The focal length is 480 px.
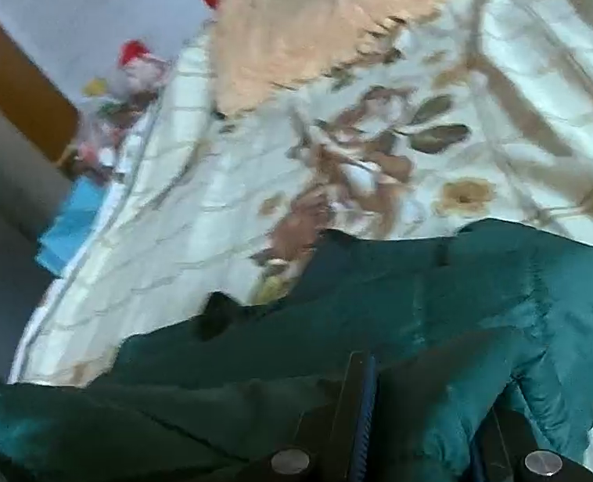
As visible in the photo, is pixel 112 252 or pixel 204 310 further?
pixel 112 252

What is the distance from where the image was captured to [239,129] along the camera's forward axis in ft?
2.904

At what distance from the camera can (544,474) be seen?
6.7cm

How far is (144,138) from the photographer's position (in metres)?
1.129

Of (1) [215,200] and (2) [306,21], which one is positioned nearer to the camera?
(1) [215,200]

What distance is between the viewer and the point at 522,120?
1.157 ft

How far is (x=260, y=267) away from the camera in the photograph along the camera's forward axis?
19.14 inches

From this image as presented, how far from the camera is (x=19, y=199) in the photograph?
1.891 meters

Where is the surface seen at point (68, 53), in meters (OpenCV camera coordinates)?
(-0.792, -0.607, 1.407)

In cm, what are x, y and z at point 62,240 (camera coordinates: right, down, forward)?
(-63.8, -0.3, 120.2)

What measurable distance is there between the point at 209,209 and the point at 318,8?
0.508 meters

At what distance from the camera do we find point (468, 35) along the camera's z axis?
0.529 meters

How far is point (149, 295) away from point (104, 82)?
1.104 m

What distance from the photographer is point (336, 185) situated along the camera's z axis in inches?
19.02

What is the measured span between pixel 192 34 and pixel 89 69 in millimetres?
408

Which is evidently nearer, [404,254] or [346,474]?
[346,474]

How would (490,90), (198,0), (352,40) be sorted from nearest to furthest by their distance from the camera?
(490,90)
(352,40)
(198,0)

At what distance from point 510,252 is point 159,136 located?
101.9cm

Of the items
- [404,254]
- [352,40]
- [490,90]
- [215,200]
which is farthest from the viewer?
[352,40]

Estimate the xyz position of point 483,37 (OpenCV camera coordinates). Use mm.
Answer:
(198, -228, 472)

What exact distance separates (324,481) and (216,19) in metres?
1.193

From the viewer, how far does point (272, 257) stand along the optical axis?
1.582ft

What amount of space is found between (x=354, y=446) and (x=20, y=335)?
1938 mm
